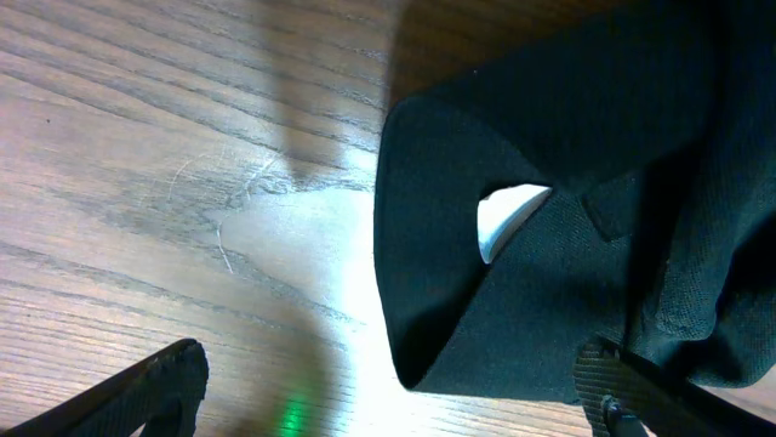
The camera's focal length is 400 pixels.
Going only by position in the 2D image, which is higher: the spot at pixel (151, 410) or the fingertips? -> the fingertips
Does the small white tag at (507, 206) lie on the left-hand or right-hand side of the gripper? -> right
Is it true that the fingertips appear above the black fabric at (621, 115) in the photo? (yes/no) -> no
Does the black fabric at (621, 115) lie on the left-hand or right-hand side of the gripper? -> right
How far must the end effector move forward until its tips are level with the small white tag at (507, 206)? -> 0.057 m
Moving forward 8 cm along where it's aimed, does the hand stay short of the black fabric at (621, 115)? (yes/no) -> no
